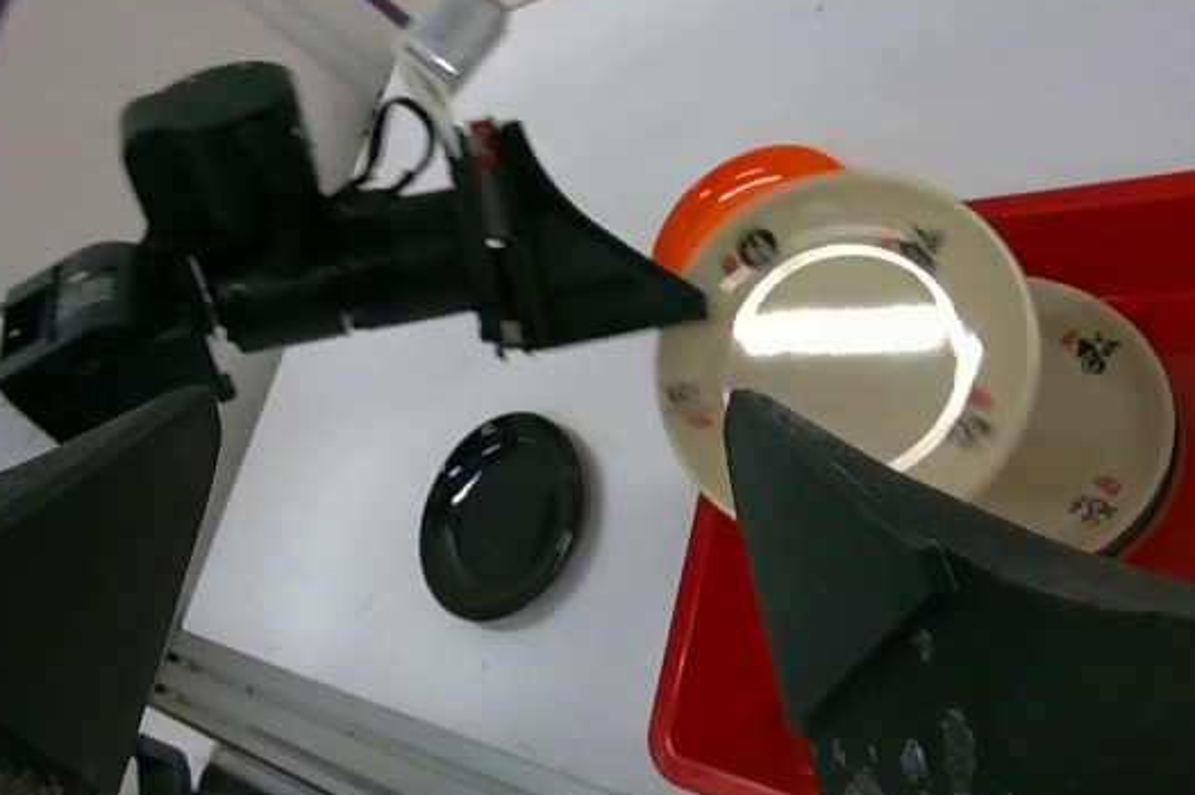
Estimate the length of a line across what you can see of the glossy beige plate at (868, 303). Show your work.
Actual size: about 14.9 cm
Edge pixels: (659, 351), (1033, 326)
Size in pixels = sqrt((1033 - 659)^2 + (351 - 326)^2) = 375 px
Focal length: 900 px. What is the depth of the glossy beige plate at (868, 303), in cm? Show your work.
Depth = focal length * actual size / size in pixels = 900 * 14.9 / 375 = 35.8 cm
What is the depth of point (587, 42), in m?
0.85
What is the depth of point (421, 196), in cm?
38.1
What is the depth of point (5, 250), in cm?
83.4
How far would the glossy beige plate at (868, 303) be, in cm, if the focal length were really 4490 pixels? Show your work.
Depth = focal length * actual size / size in pixels = 4490 * 14.9 / 375 = 178.4 cm
